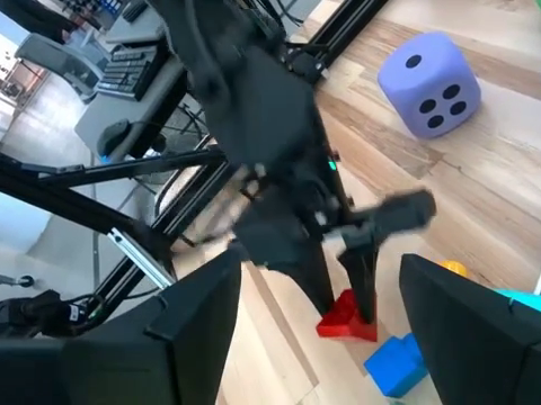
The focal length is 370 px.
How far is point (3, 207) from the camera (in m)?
3.73
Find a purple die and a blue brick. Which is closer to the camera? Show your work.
Purple die: at (427, 80), depth ≈ 35.3 cm
Blue brick: at (395, 363), depth ≈ 30.3 cm
Comparison: 30.3 < 35.3
Answer: blue brick
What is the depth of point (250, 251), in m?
0.26
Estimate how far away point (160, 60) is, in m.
0.95
